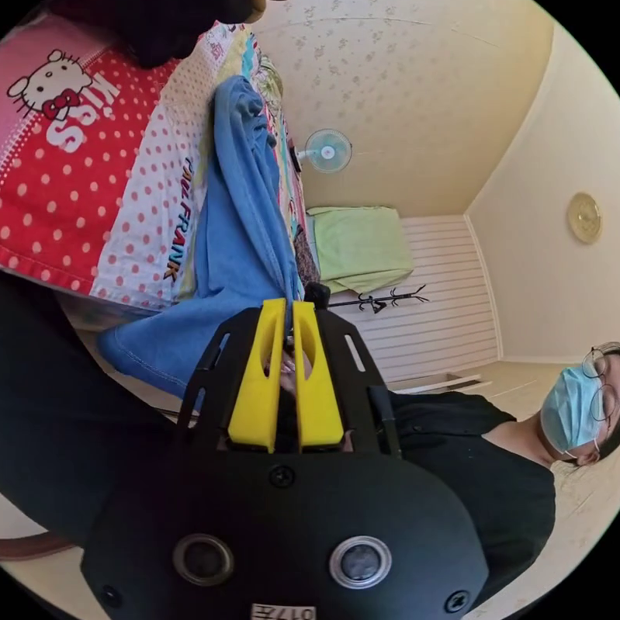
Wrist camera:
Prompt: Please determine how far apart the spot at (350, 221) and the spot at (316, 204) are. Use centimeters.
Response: They're about 46.1 centimeters apart.

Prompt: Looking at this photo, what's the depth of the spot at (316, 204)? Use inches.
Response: 97.0 inches, roughly.

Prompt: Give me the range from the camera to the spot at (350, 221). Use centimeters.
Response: Roughly 251.1 centimeters.

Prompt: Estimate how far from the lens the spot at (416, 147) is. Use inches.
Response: Depth: 66.1 inches.

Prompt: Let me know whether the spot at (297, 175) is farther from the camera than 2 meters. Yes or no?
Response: no

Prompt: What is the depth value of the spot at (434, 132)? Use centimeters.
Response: Roughly 146.5 centimeters from the viewpoint.

